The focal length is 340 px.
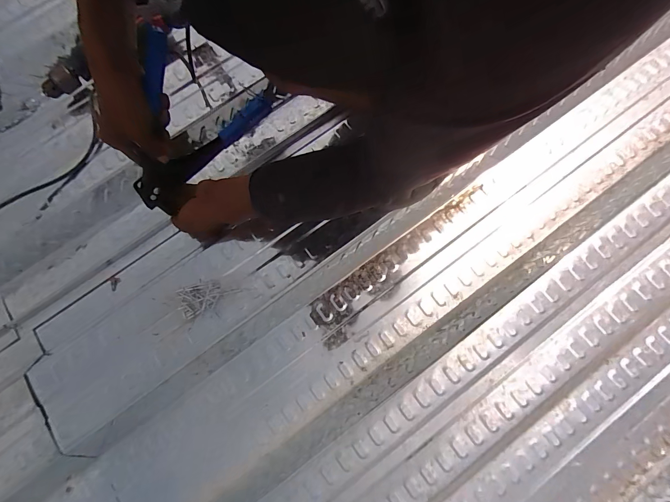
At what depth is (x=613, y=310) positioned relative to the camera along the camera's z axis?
0.477 metres

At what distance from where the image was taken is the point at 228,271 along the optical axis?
0.513 meters

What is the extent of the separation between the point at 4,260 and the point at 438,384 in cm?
71.0

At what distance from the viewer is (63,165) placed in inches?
22.52

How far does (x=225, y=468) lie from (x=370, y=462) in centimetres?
21.6

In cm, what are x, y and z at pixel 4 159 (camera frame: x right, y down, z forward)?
(-59.5, -16.5, 61.0)

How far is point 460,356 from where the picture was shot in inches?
18.44

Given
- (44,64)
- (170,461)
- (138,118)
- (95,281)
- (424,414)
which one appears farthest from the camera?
(44,64)

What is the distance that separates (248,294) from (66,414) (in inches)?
11.49

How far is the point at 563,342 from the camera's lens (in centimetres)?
47.3

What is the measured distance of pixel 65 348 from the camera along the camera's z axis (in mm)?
512

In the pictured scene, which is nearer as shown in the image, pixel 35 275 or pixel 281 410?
pixel 281 410

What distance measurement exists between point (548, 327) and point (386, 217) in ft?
0.914

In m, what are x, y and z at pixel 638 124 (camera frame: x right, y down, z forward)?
(0.535, -0.223, 0.597)

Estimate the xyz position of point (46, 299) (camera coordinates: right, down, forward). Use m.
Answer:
(-0.480, 0.081, 0.564)

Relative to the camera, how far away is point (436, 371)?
18.40 inches

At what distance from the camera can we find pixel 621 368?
0.504 meters

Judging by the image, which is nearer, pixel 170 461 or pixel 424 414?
pixel 424 414

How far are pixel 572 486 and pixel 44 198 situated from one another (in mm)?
909

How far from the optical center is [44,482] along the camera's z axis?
466 millimetres

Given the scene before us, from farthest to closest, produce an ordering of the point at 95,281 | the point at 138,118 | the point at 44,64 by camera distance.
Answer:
the point at 44,64
the point at 95,281
the point at 138,118

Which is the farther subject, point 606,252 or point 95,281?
point 95,281

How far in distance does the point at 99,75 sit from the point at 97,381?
398mm
